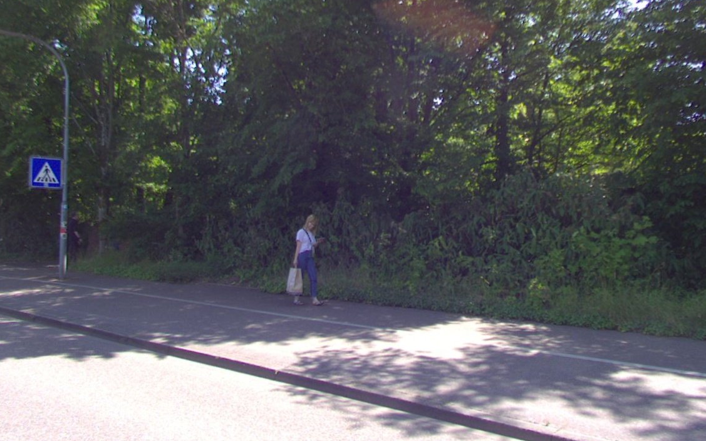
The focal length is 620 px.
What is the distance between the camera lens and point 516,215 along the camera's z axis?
11549 mm

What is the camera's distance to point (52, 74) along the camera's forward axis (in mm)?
18256

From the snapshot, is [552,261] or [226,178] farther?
[226,178]

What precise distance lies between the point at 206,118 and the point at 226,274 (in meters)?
5.12

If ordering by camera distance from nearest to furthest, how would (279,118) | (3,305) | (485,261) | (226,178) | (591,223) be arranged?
1. (591,223)
2. (485,261)
3. (3,305)
4. (279,118)
5. (226,178)

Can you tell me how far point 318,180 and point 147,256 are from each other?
5438 mm

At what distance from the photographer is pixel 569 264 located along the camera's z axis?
32.6 feet

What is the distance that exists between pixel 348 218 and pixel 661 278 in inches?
240

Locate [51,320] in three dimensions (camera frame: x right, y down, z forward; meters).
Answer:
(-4.91, 1.58, 10.20)

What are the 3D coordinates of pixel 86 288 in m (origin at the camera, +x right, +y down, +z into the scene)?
(-6.47, 1.60, 15.17)

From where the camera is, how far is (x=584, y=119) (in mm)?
13854

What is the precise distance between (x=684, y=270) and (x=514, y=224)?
279 centimetres

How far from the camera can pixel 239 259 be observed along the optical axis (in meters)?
14.6

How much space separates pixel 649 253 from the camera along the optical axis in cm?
1034

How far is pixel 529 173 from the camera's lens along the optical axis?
12.9 meters

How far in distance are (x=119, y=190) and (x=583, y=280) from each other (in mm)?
15817

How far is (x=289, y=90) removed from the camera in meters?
14.6

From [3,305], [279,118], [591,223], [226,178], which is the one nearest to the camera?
[591,223]

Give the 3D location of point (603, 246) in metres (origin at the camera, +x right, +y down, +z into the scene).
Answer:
(3.90, 0.39, 9.75)

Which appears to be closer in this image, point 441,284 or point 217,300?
point 441,284

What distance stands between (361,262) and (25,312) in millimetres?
6343

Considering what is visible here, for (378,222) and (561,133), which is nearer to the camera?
(378,222)

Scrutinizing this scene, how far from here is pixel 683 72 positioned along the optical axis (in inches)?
388
